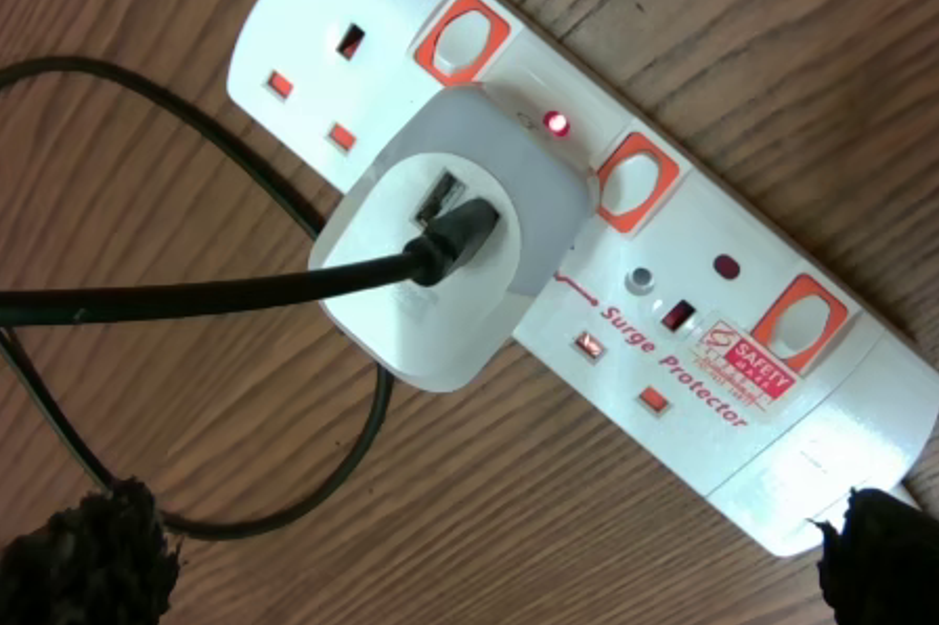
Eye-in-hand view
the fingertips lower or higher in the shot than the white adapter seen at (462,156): lower
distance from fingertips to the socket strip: 4 inches
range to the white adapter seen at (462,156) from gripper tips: 3 inches
